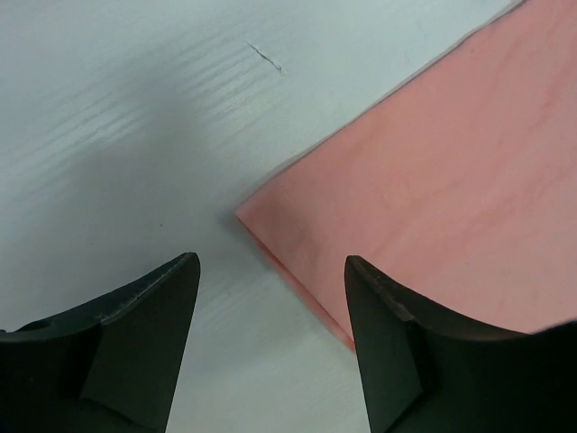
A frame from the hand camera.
Which lies at the greater depth: point (533, 252) or point (474, 132)? -> The more distant is point (533, 252).
Distance of point (361, 359) from the lens? Give it in centimeters. -> About 12.3 cm from the camera.
So is point (370, 152) further from the camera than 8.6 cm, would you say? -> Yes
Can you estimate how far point (276, 414) is from point (361, 359)? Give it in centimeters. -> I get 11.4 cm.
Depth estimate for point (276, 414), please. Give it in centimeters. -> Close to 20.9 cm.
Along the viewing direction, how far away is point (477, 170)? Give it in centimeters. -> Depth: 20.1 cm.
distance point (474, 132) and point (370, 152)
Give it in centimeters. -> It comes to 6.5 cm.
Give me the depth of point (352, 236). Give it in centimeters. -> Approximately 19.0 cm.
